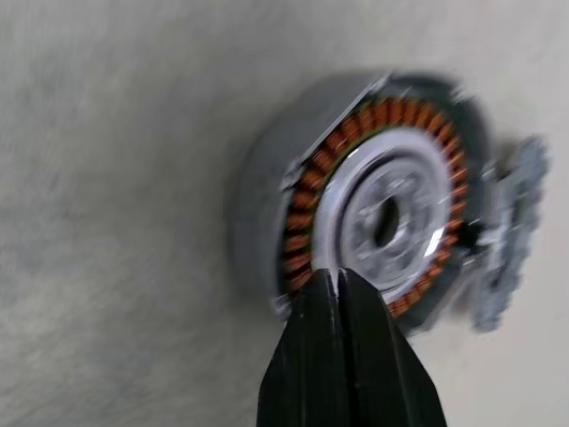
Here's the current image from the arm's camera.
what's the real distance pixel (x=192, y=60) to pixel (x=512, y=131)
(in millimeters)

148

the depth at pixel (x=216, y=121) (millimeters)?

100

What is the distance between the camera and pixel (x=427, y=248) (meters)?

0.132

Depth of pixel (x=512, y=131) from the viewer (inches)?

7.1

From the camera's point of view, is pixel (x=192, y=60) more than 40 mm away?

yes

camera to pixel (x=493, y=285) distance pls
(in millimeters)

178

